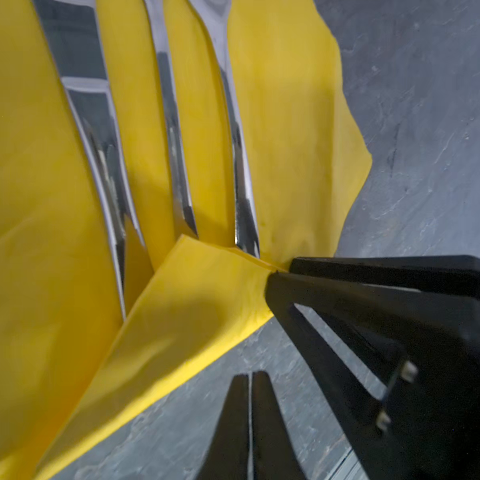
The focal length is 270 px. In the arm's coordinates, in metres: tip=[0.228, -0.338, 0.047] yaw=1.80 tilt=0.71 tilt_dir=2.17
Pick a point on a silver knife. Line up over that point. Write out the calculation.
Silver knife: at (68, 17)
Going straight down, the gripper lands at: (204, 354)
Error right in the image ≈ -0.035 m
Error up in the image ≈ 0.106 m
Image right, in the arm's axes = (cos(yaw), sin(yaw)) = (cos(1.80), sin(1.80)) = (-0.227, 0.974)
Image up, in the arm's axes = (-sin(yaw), cos(yaw)) = (-0.974, -0.227)
Move = error right × image right + error up × image up = -0.035 × (-0.227, 0.974) + 0.106 × (-0.974, -0.227) = (-0.095, -0.058) m
Goal = tip + move = (0.228, -0.338) + (-0.095, -0.058) = (0.133, -0.396) m
Distance to move = √((-0.095)² + (-0.058)²) = 0.111 m
Lined up before moving (within 0.02 m)? 0.111 ≥ 0.02, so no
